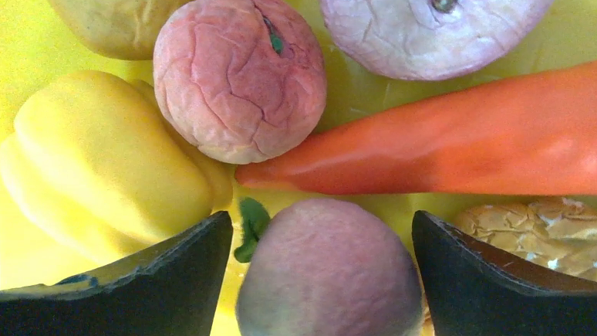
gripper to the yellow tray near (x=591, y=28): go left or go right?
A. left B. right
B
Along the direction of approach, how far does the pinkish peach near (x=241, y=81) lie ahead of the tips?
0.008 m
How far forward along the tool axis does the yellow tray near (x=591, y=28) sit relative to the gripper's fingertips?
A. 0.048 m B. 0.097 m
A
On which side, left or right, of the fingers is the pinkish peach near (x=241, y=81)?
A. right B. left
B
